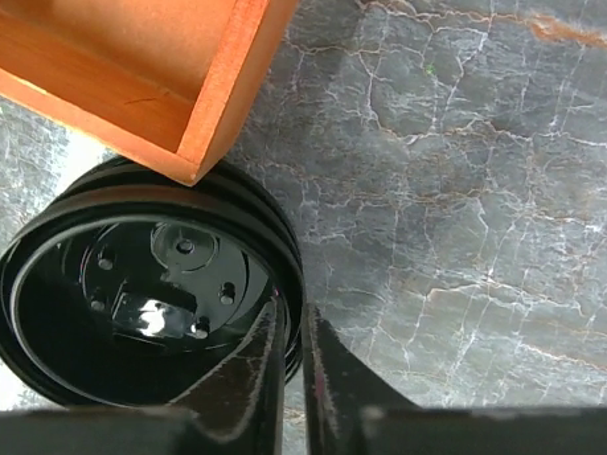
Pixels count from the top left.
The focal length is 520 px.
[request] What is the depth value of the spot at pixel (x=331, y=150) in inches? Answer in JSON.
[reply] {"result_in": 6.9}
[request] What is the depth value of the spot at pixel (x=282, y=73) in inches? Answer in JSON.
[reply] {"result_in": 6.6}
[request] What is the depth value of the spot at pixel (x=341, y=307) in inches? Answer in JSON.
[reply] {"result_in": 7.8}
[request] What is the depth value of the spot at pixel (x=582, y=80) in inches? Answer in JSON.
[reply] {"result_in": 6.2}
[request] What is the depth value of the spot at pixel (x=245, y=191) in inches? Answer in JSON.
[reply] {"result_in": 6.3}
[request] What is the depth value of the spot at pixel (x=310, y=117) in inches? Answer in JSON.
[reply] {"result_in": 6.8}
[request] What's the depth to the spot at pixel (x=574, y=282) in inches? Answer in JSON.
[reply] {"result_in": 7.2}
